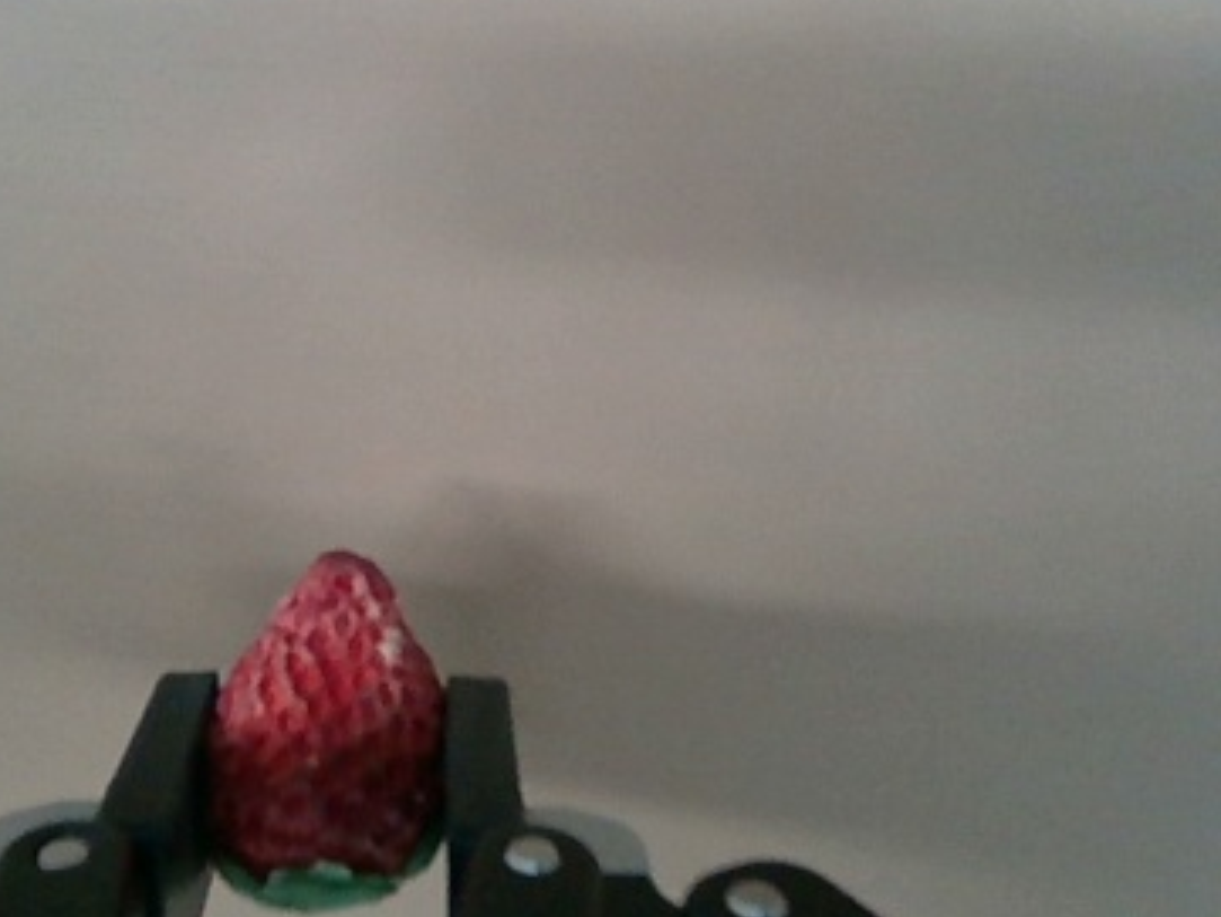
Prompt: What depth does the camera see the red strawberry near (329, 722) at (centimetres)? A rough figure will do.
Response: About 14 centimetres.

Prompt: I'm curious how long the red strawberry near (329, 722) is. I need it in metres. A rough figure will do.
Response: Maybe 0.03 metres.

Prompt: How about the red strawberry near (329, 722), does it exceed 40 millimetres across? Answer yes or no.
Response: no

